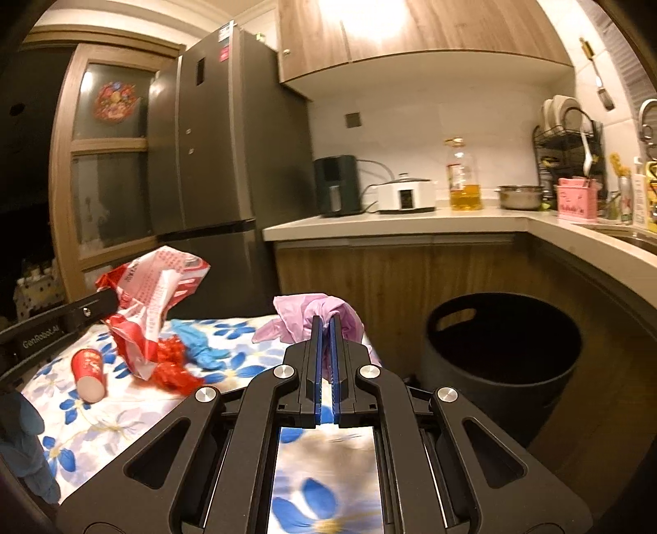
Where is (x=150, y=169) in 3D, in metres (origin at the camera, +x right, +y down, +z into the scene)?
(-0.966, -0.506, 1.061)

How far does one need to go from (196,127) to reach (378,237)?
875mm

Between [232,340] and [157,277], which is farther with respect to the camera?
[232,340]

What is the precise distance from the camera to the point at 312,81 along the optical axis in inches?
40.61

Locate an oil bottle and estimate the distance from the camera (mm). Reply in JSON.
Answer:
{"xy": [464, 176], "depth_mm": 944}

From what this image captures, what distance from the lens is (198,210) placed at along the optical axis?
95.0 centimetres

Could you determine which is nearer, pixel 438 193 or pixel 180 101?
pixel 180 101

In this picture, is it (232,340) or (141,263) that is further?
(232,340)

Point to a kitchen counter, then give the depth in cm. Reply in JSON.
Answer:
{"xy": [411, 221], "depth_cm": 76.7}

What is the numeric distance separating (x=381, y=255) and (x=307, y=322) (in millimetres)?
752

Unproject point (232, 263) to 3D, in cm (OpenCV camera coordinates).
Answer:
(-36.8, 0.9, 94.7)

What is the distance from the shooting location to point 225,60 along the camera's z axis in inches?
28.37

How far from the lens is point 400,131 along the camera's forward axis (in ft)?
3.899

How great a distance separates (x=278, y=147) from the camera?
3.500 feet

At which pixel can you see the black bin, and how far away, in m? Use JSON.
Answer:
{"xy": [501, 349], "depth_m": 0.326}

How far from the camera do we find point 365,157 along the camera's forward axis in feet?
4.252

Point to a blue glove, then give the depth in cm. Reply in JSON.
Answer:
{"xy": [201, 349], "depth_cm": 34.8}

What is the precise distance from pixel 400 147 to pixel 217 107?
3.064 feet

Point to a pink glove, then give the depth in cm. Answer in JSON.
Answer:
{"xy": [295, 318], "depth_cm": 13.1}

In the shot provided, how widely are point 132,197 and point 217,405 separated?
155.9 cm

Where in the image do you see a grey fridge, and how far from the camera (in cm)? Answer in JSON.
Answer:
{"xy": [213, 143], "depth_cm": 83.7}

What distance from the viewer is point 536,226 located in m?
0.518

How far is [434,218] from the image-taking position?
2.412 ft
